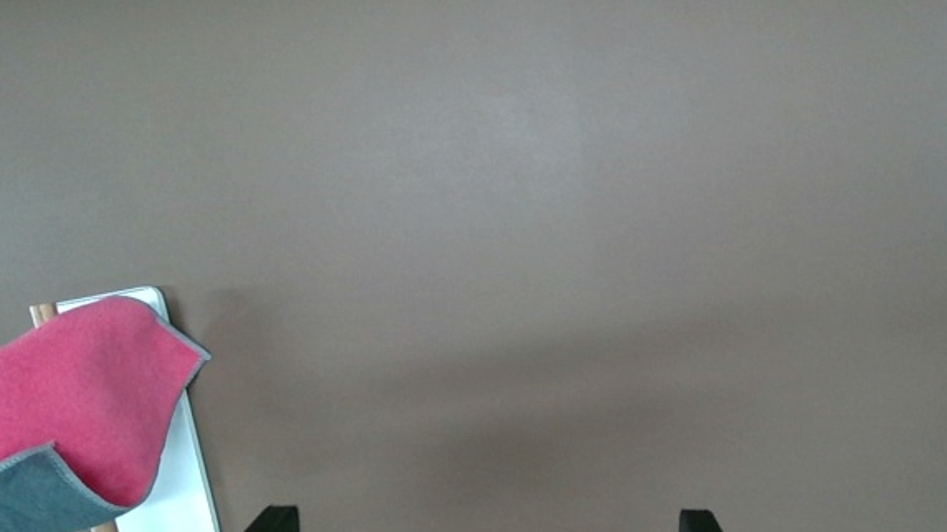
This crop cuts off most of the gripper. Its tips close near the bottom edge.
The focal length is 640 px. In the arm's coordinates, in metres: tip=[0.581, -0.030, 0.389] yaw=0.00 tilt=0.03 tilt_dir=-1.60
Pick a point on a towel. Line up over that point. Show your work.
Towel: pixel (93, 382)
Going straight down, the gripper lands at: (522, 297)
Offset right in the picture ≈ -0.307 m
Offset up in the picture ≈ -0.040 m
Picture right, in the arm's axes = (cos(yaw), sin(yaw)) = (cos(0.00), sin(0.00)) = (1.000, 0.000)
Picture up, in the arm's axes = (-sin(yaw), cos(yaw)) = (0.000, 1.000)
Move = offset right × picture right + offset up × picture up = -0.307 × (1.000, 0.000) + (-0.040) × (0.000, 1.000) = (-0.307, -0.040) m
New position = tip + move = (0.581, -0.030) + (-0.307, -0.040) = (0.274, -0.070) m
Distance to move = √((-0.307)² + (-0.040)²) = 0.310 m
Lined up to begin with (within 0.02 m)? 0.310 ≥ 0.02, so no
